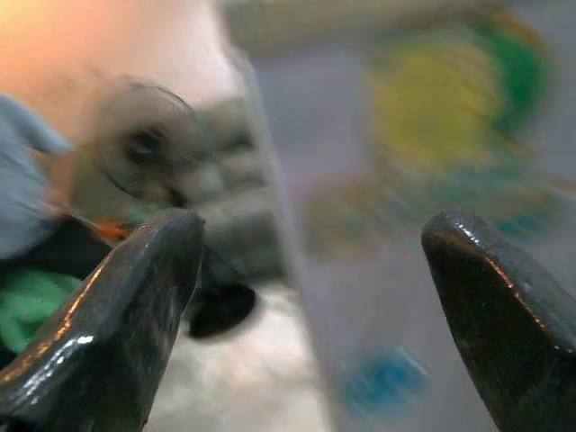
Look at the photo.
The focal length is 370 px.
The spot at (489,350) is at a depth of 7.1 centimetres.
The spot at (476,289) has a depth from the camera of 7.3 centimetres.
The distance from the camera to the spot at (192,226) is 9.3 centimetres.
